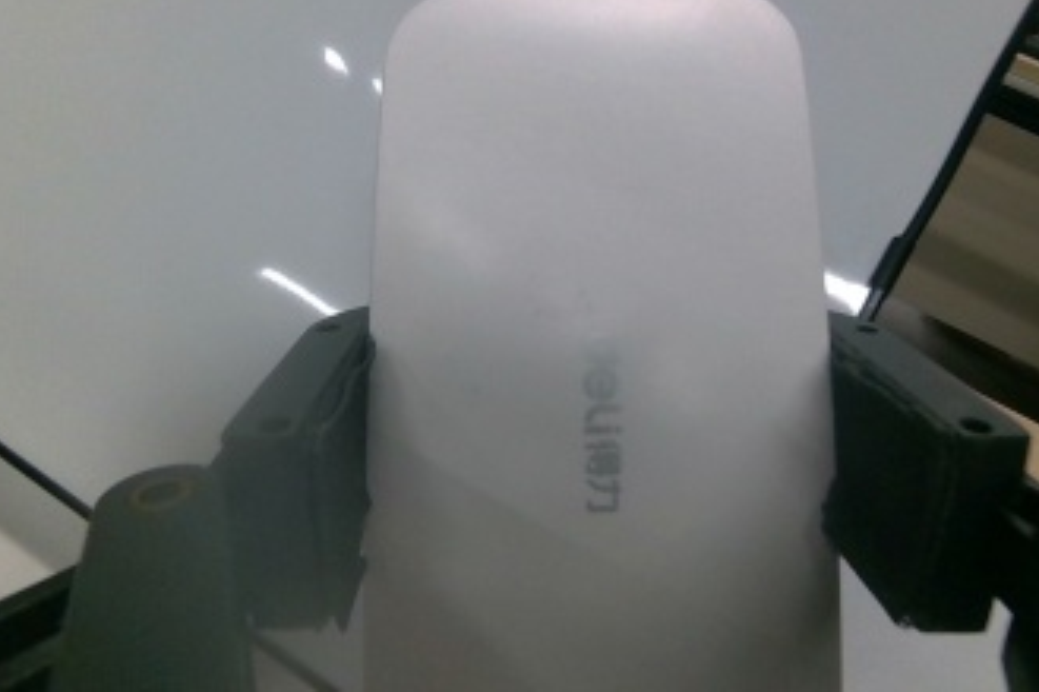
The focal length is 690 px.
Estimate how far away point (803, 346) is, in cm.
8.4
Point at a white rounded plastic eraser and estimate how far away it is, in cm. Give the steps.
Location: (598, 387)
Edge pixels: (374, 334), (825, 334)
Apparent span = 825 − 374 = 451 px
True span ≈ 5.6 cm
Distance = focal length × true span ÷ apparent span = 690 × 5.6 ÷ 451 = 8.6 cm
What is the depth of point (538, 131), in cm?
9.0
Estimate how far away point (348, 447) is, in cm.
7.7
